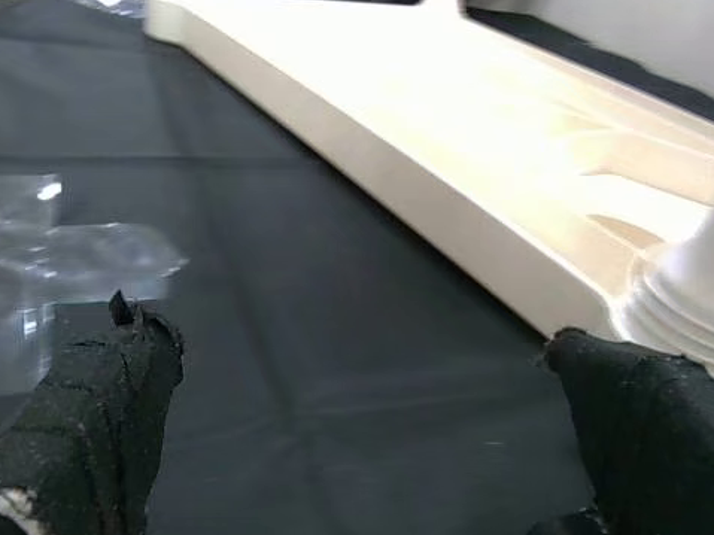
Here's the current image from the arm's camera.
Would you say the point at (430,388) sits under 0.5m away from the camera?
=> yes
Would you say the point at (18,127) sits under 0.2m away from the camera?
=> no
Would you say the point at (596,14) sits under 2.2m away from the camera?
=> yes
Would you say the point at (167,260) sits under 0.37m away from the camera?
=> yes
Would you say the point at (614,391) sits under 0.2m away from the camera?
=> yes
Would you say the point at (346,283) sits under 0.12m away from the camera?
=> no
